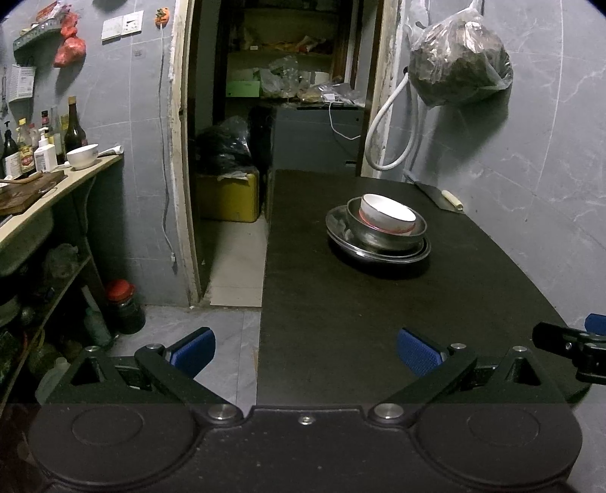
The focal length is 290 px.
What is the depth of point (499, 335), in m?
0.30
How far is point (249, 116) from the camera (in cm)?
182.7
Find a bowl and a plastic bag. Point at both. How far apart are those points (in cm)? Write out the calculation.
Bowl: pixel (379, 211), depth ≈ 37.6 cm
Plastic bag: pixel (459, 62), depth ≈ 42.3 cm
Difference in the image plane ≈ 41.1 cm
Depth difference = 42.3 − 37.6 = 4.7 cm
Total distance = √(difference in the image plane² + depth difference²) = √(41.1² + 4.7²) = 41.4 cm
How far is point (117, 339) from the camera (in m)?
1.05
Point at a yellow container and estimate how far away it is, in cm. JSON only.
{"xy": [224, 199], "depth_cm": 184.0}
